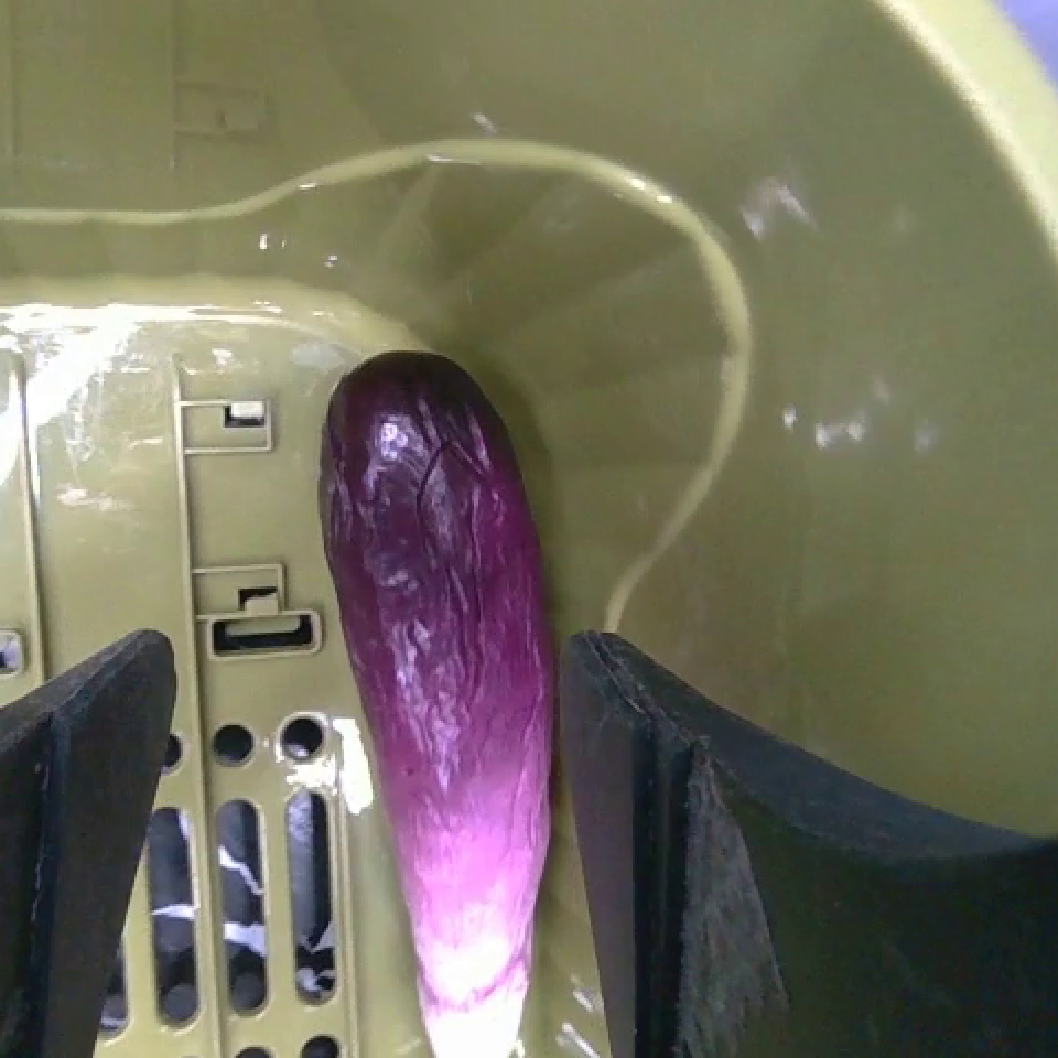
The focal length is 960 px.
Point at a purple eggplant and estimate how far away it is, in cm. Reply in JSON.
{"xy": [433, 538], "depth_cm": 17.9}
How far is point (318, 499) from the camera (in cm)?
19.4
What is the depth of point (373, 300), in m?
0.20
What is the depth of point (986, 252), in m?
0.09
